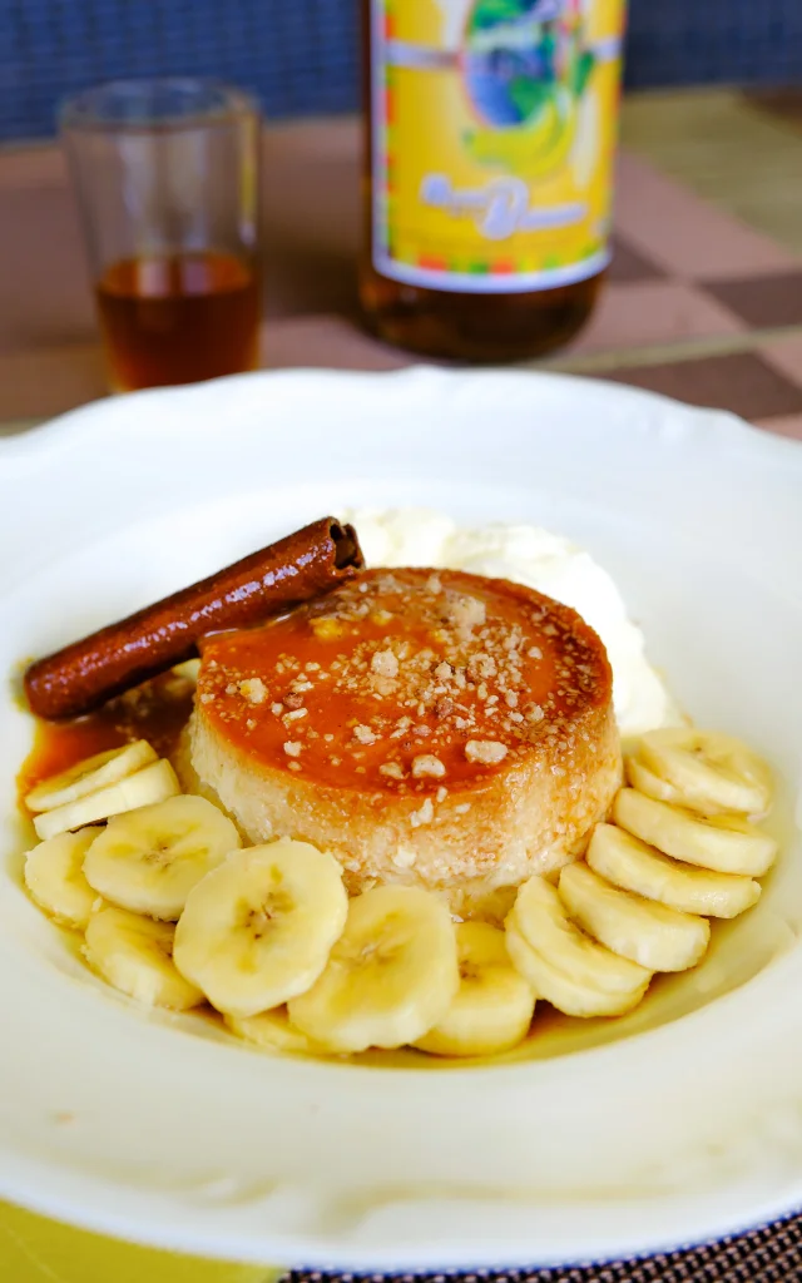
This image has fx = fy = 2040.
lens-to-caramel flan dessert distance: 377 millimeters
the cinnamon stick z distance from camera: 400 millimeters
the banana slice located at (262, 925) depth from viewpoint: 339 millimeters
foreground pick, the whipped cream dollop vs the drinking glass: the whipped cream dollop
the point at (109, 951) depth estimate: 342 millimeters
the point at (520, 320) z-depth: 516 millimeters
3D distance between the whipped cream dollop located at (535, 573) and the caramel flan dessert located at (414, 732): 64 millimeters
depth at the point at (113, 674): 401 millimeters
